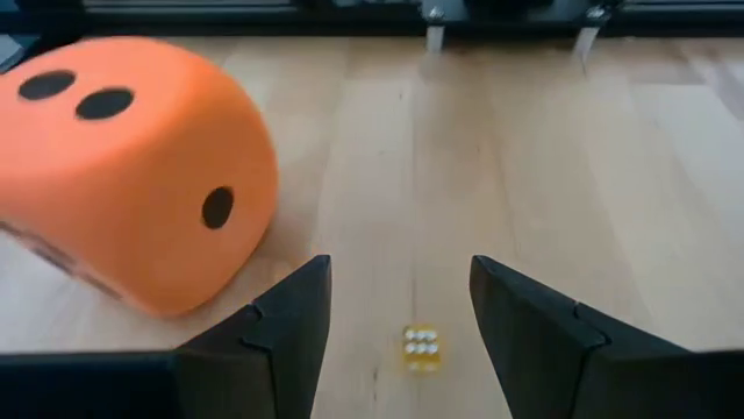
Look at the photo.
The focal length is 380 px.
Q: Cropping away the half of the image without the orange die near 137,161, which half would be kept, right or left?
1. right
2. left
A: 2. left
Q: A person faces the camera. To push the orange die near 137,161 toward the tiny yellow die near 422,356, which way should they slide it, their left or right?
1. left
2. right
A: 1. left
